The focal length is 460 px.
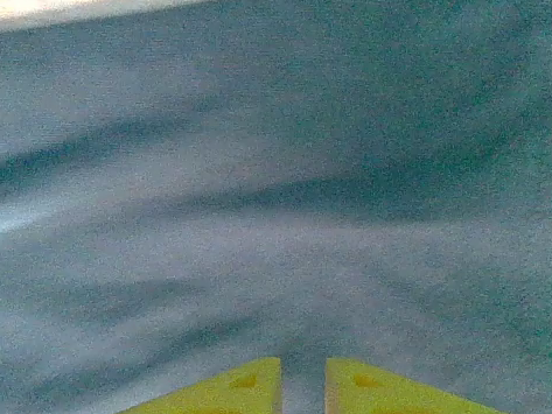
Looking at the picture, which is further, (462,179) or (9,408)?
(9,408)

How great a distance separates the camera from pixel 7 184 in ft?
0.457

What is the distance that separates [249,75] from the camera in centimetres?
12.0

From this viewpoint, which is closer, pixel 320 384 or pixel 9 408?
pixel 320 384

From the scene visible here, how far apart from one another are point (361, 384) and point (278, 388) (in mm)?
16

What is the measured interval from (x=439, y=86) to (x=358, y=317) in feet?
0.226

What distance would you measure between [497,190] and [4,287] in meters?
0.154

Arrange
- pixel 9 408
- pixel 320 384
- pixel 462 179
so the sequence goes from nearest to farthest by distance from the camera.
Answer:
pixel 462 179, pixel 320 384, pixel 9 408

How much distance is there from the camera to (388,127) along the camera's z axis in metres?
0.118

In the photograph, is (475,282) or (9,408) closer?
(475,282)

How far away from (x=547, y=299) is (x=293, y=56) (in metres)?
0.097

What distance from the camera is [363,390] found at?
73 mm

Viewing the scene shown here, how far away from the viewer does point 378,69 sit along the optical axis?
0.114 meters

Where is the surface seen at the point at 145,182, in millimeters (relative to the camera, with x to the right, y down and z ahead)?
(-37, -7, 133)

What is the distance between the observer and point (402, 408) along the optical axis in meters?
0.069

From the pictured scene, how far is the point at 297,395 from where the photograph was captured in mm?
147

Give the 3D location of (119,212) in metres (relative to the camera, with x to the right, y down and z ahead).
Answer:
(-0.046, 0.002, 0.137)

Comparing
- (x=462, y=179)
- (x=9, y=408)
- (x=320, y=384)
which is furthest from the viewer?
(x=9, y=408)

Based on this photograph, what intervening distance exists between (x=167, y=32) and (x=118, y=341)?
0.097m

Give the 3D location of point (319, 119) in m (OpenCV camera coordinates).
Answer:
(0.011, -0.023, 0.120)

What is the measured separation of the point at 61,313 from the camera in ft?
0.495

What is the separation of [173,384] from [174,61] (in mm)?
103

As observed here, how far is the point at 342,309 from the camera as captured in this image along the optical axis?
0.135m
